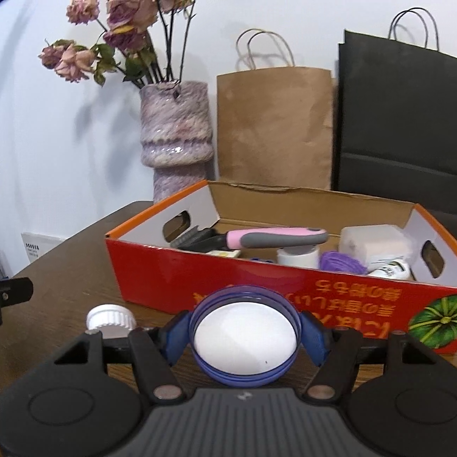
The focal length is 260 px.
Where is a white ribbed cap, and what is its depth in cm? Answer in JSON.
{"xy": [111, 319], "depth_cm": 17.1}
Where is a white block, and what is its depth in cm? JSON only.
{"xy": [375, 241], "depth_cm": 27.4}
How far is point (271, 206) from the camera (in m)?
0.40
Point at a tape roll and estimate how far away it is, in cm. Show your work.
Location: (297, 255)
Edges: (277, 257), (319, 257)
Size in pixels = 319 - 277 = 42 px
Actual size: about 4.4 cm
Depth = focal length * actual size / size in pixels = 260 * 4.4 / 42 = 27.2 cm
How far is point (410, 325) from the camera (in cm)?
16.4
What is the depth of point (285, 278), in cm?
17.4
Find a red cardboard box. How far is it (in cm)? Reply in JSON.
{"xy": [280, 281], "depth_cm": 17.6}
